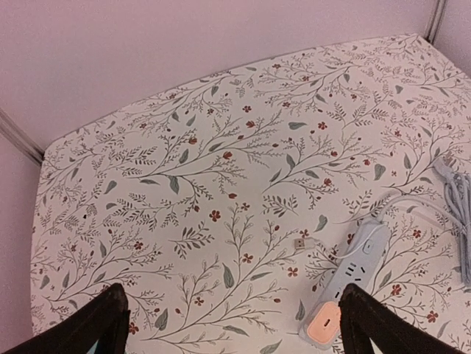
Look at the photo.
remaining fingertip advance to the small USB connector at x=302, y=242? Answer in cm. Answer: 18.6 centimetres
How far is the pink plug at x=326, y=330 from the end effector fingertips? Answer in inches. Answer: 6.8 inches
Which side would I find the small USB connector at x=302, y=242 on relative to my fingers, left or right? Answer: right
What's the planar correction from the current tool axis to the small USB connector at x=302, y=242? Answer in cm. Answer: right: 9.1 centimetres / down: 12.7 centimetres
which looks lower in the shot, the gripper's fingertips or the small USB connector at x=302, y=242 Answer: the gripper's fingertips
